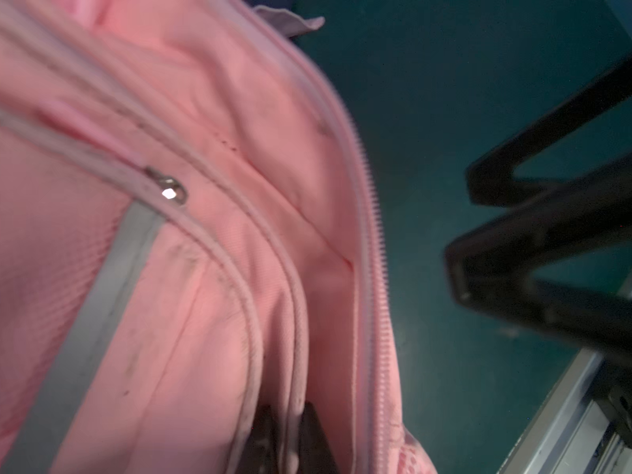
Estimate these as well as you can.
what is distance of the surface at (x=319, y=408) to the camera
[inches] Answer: approximately 3.5 inches
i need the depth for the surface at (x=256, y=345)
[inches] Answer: approximately 3.2 inches
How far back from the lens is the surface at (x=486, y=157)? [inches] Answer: approximately 4.3 inches
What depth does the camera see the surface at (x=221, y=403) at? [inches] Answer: approximately 2.9 inches
